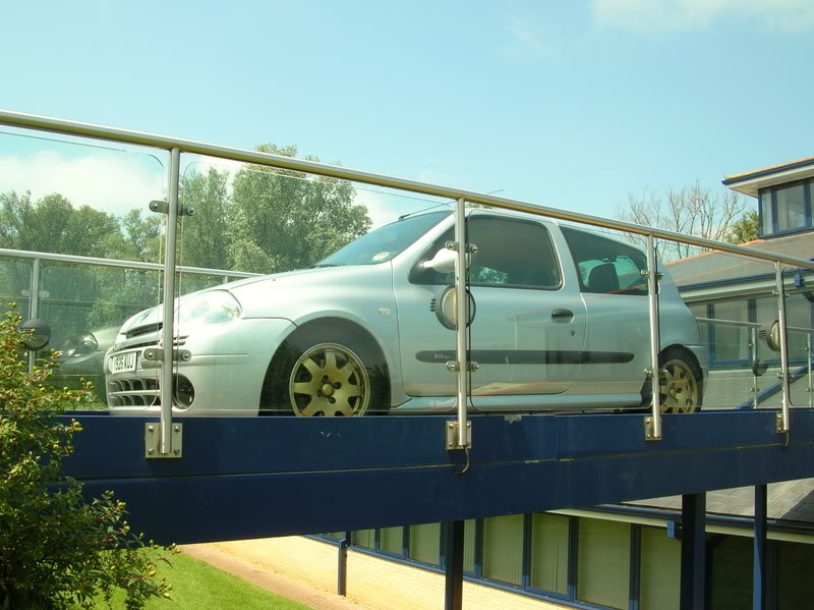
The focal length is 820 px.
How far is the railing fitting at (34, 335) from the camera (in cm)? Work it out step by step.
Edges: (35, 318), (35, 352)
Real span ≈ 19.9 cm
Apparent span = 352 - 318 = 34 px
Depth = focal length * real span / apparent span = 820 * 19.9 / 34 = 479.9 cm
